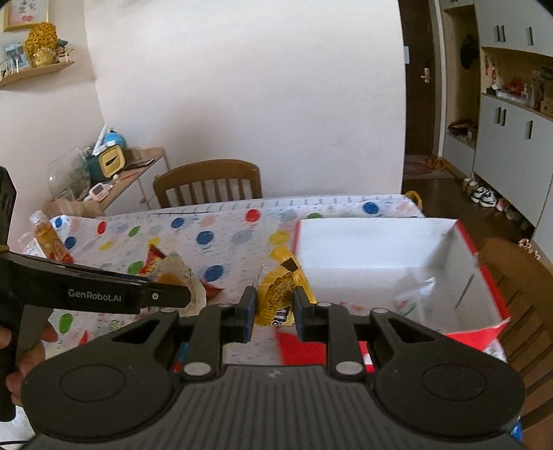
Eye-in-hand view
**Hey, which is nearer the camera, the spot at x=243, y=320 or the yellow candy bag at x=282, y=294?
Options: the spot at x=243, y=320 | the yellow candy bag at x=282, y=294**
the spot at x=243, y=320

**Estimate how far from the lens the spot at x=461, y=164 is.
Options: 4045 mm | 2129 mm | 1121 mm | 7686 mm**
2129 mm

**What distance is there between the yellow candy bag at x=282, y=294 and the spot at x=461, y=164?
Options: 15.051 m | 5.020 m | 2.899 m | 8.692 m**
2.899 m

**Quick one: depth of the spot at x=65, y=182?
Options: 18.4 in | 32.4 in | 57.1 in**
32.4 in

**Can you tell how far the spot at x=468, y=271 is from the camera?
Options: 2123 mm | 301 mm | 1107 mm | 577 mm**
301 mm

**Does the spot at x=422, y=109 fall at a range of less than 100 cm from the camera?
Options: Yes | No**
No

